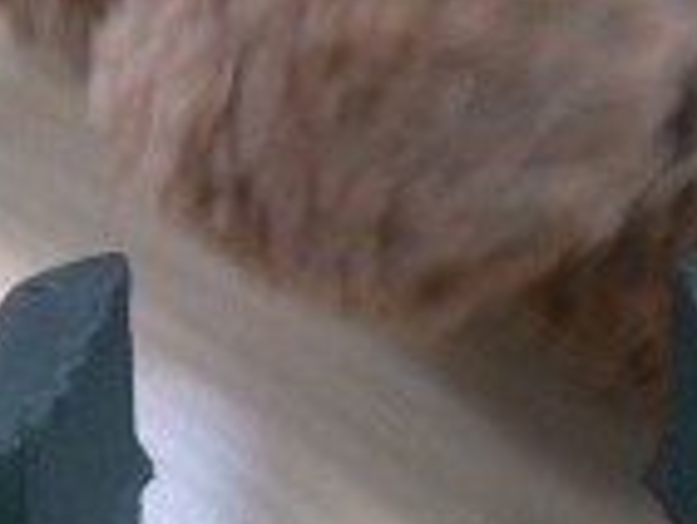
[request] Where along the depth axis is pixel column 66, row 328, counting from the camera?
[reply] The depth is 8.7 cm.
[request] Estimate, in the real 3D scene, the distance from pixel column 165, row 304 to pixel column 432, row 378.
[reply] I get 5.5 cm.
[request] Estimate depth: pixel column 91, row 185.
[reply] It's about 23.6 cm away.
